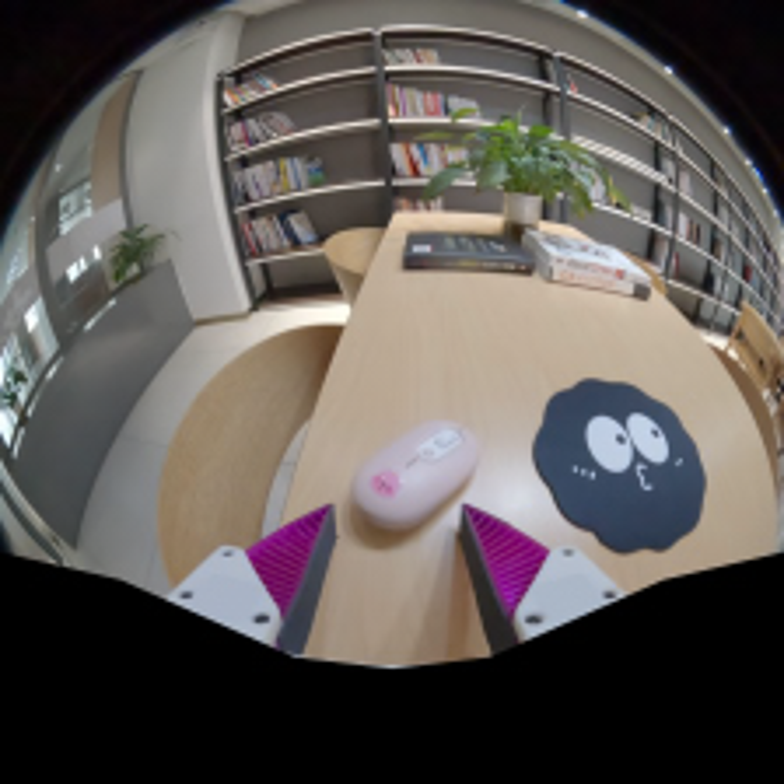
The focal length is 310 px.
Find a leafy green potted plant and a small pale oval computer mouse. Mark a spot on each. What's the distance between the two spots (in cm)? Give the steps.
Leafy green potted plant: at (533, 166), depth ≈ 43.6 cm
Small pale oval computer mouse: at (404, 484), depth ≈ 18.7 cm
Difference across the image ≈ 58.1 cm
Depth difference = 43.6 - 18.7 = 24.9 cm
Straight-line distance = sqrt(difference across the image^2 + depth difference^2) = sqrt(58.1^2 + 24.9^2) = 63.2 cm
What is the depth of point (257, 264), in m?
2.164
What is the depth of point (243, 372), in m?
0.404
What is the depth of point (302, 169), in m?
1.557
